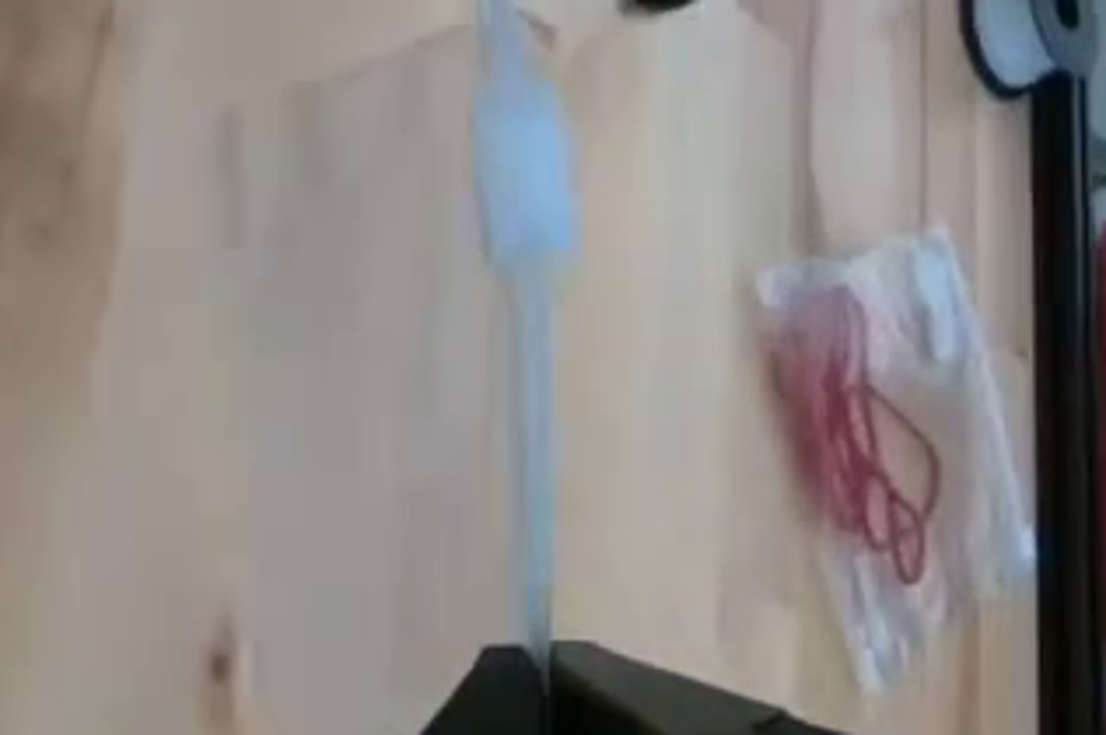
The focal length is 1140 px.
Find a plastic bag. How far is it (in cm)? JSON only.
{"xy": [880, 358], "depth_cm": 45.3}
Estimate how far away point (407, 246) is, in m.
0.319
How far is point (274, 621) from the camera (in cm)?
28.3
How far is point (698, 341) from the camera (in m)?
0.390
